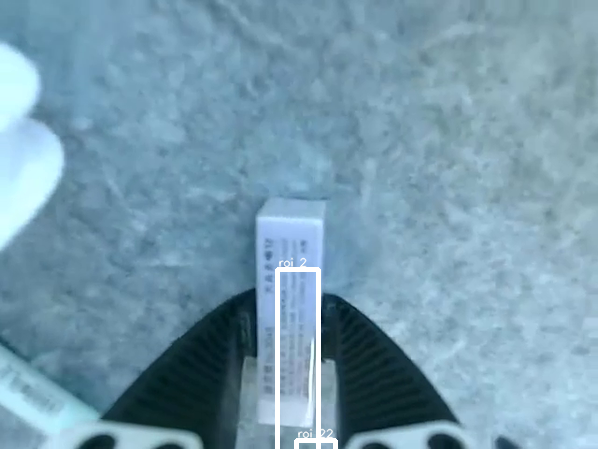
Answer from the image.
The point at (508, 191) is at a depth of 10.9 centimeters.
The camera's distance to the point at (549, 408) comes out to 13.2 centimeters.
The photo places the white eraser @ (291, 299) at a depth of 10.5 centimeters.
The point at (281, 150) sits 10.6 centimeters from the camera.
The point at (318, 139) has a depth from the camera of 10.5 centimeters.
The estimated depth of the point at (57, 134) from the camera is 10.5 centimeters.
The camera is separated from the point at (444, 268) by 11.6 centimeters.
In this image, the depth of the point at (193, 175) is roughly 10.8 centimeters.
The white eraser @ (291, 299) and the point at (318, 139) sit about 4.0 centimeters from each other.
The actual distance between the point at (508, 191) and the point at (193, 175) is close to 8.1 centimeters.
